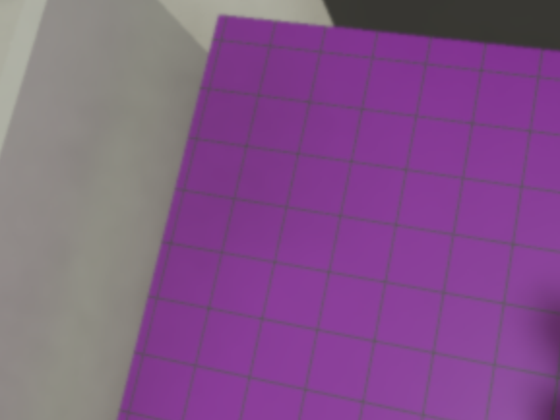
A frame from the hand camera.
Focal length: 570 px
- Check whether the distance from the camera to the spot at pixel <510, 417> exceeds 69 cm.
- Nope.
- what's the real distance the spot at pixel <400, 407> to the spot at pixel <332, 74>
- Approx. 32.4 cm.
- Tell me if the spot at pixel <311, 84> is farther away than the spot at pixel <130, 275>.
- Nope.
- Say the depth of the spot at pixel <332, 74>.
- Approx. 56.9 cm.
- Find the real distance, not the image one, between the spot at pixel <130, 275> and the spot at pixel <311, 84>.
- Approx. 30.3 cm.
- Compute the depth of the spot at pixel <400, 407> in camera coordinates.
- Approx. 48.7 cm.
